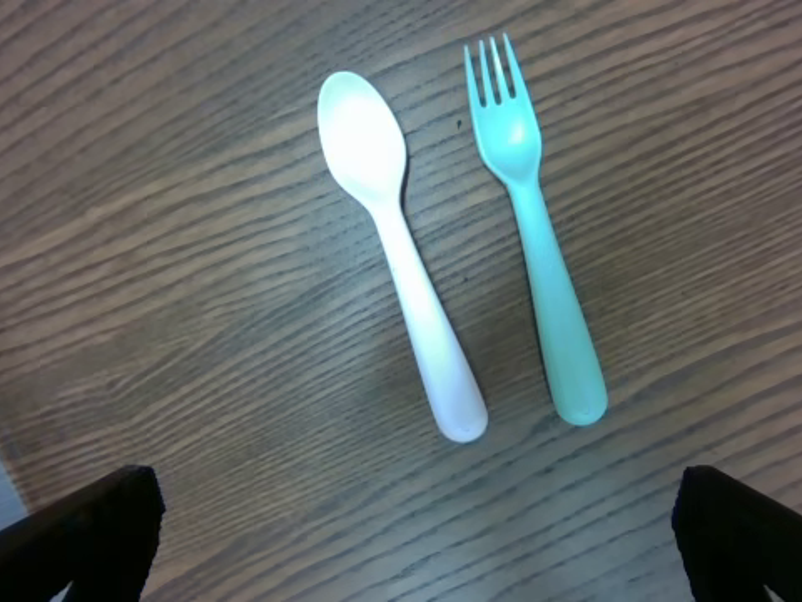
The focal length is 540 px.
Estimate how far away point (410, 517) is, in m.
0.242
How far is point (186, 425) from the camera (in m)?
0.246
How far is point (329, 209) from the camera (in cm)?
23.1
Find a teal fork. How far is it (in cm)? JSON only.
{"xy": [505, 119], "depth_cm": 21.6}
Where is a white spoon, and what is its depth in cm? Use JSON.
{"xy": [365, 147], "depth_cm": 21.9}
